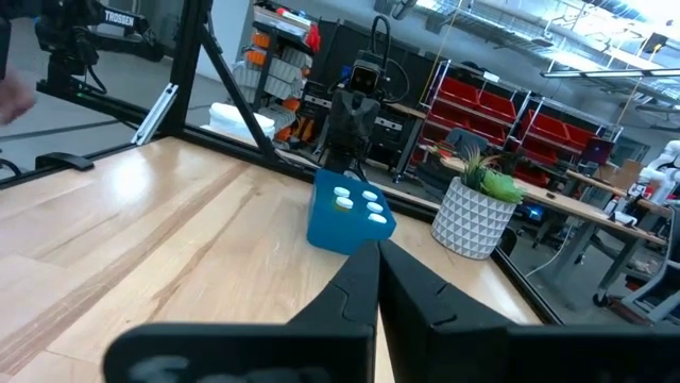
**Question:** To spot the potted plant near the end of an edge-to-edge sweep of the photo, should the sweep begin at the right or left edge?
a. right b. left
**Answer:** b

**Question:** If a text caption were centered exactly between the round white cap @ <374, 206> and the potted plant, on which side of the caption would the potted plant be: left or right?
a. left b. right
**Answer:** b

